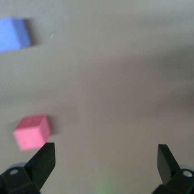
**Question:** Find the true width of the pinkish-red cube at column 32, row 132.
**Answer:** 0.092 meters.

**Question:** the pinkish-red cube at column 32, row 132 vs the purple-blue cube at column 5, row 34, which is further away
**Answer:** The pinkish-red cube.

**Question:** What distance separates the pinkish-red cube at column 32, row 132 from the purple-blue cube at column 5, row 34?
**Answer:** 0.228 meters.

